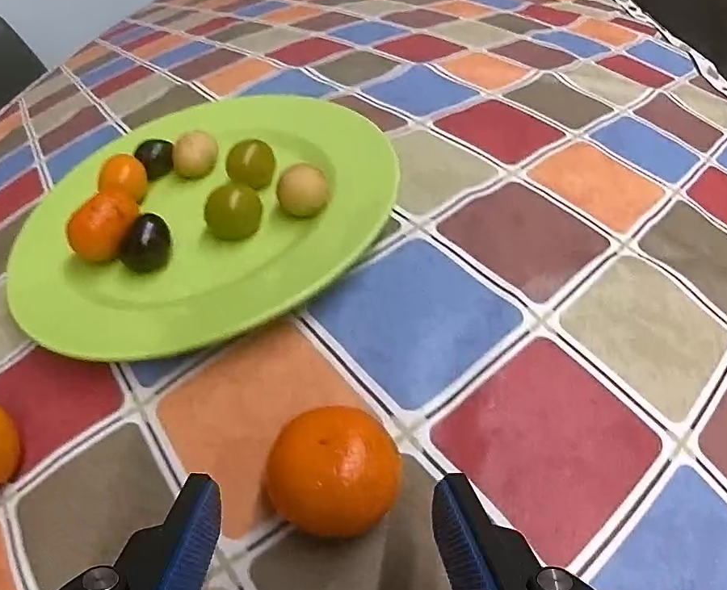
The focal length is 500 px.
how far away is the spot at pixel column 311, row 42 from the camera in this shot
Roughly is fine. 46 centimetres
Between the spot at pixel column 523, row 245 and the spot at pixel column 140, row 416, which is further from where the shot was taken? the spot at pixel column 523, row 245
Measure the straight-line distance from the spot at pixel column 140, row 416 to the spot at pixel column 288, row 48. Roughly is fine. 40 centimetres
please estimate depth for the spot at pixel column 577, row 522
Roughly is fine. 14 centimetres
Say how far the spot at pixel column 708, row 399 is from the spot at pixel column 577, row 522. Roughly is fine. 8 centimetres
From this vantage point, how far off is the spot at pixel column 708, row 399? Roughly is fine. 17 centimetres
